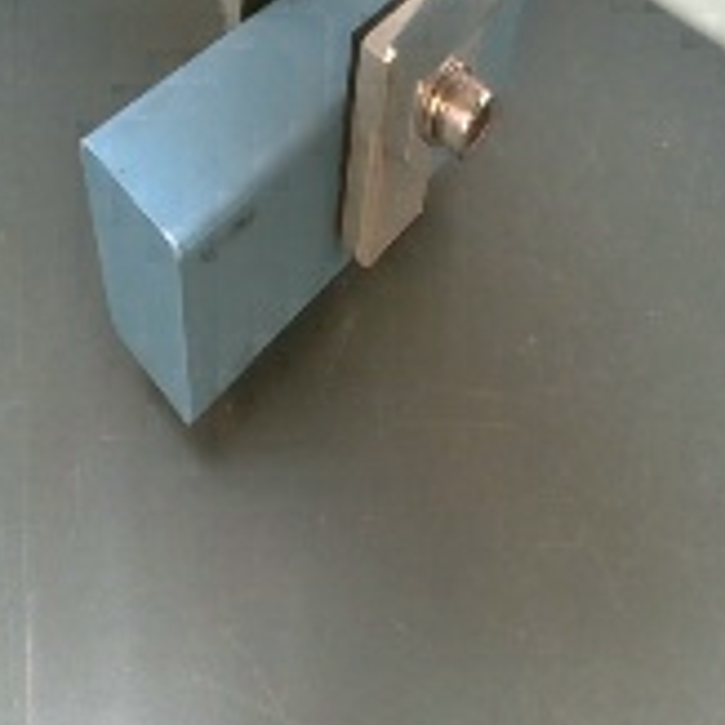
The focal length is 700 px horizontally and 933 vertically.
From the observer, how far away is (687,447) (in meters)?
0.166

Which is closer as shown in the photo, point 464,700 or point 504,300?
point 464,700

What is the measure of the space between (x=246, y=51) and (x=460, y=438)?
0.078m

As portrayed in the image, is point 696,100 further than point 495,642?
Yes

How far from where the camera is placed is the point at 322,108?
0.128 metres

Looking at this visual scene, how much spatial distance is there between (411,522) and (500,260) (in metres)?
0.062

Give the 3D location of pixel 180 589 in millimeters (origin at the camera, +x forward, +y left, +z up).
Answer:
(137, 36, -34)

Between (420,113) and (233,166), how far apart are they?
3.5 centimetres

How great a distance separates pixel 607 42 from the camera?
0.229 meters

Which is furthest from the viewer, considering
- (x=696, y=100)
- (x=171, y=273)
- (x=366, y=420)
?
(x=696, y=100)

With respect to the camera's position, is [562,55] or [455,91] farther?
[562,55]

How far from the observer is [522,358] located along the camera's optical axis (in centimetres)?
17.1

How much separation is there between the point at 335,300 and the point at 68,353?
6.4cm

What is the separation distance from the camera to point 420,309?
17.4 cm

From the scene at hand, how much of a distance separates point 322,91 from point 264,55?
0.013m

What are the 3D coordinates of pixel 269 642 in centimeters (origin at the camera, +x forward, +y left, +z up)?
(13.5, 1.8, -4.0)

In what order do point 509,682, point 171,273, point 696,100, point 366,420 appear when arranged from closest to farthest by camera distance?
point 171,273
point 509,682
point 366,420
point 696,100

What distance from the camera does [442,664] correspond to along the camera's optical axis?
0.453 feet

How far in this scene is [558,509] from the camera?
155 millimetres

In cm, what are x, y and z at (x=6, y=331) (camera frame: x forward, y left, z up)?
(15.5, 8.4, 0.5)

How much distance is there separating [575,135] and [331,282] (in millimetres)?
85

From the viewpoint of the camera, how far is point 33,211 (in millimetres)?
171

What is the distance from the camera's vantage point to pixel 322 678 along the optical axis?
0.439ft
